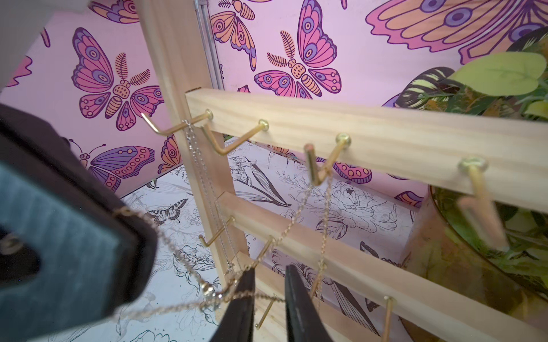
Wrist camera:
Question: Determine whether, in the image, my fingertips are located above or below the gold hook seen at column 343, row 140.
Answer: below

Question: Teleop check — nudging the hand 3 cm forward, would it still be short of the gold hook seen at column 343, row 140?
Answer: nope

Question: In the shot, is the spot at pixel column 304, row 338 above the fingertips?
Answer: nope

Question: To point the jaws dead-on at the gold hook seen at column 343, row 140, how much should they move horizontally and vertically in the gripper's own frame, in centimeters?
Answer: 2.9 right / 6.2 up

